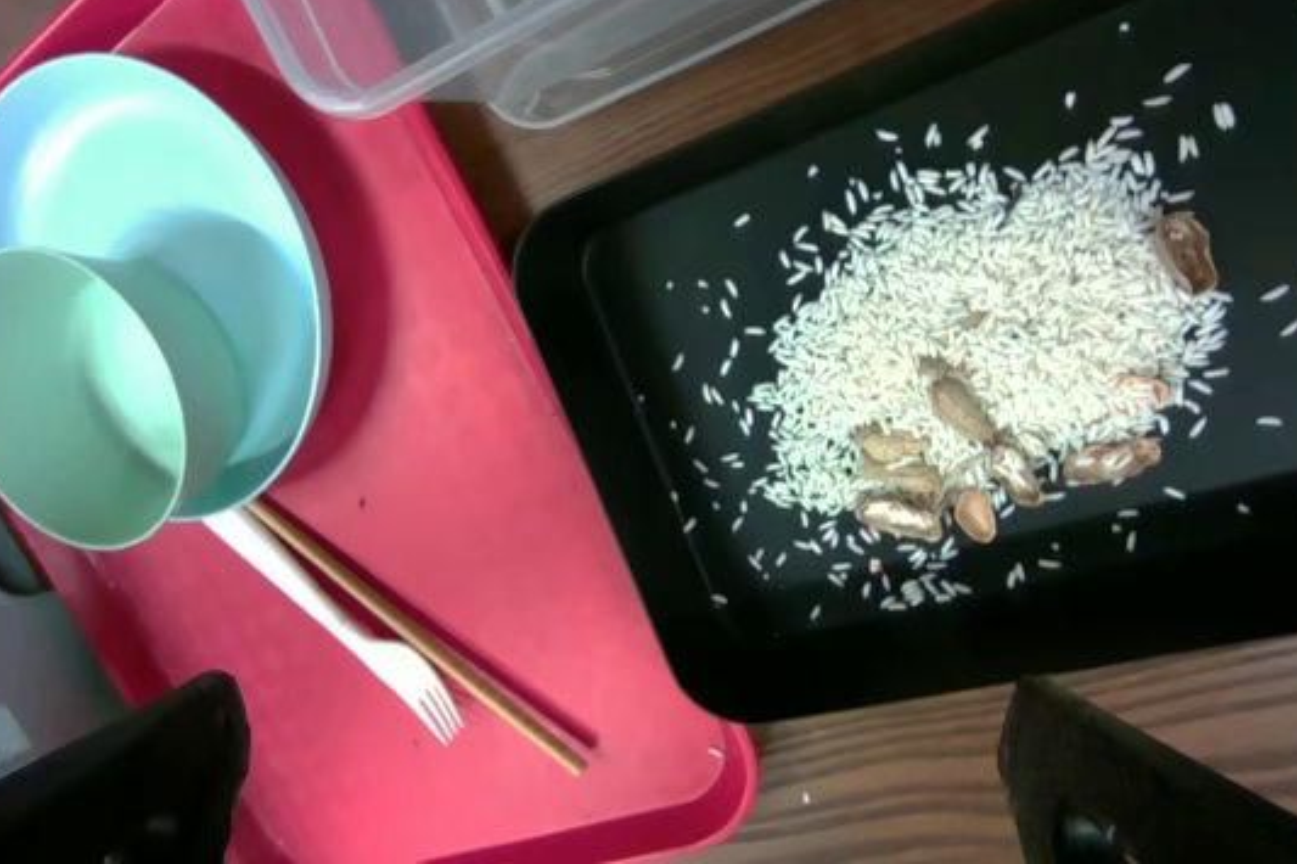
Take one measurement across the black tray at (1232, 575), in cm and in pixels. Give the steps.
Real size ≈ 19.5 cm
Edge pixels: (945, 36), (1052, 669)
Size in pixels = √((1052 - 945)² + (669 - 36)²) = 642 px
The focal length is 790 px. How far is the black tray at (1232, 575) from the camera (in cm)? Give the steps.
Depth = focal length · real size / size in pixels = 790 · 19.5 / 642 = 24.0 cm
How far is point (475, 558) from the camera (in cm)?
33.1
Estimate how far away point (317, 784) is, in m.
0.399
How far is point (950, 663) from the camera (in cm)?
26.8
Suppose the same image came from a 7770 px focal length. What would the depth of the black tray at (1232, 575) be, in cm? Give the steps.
Depth = focal length · real size / size in pixels = 7770 · 19.5 / 642 = 236.0 cm
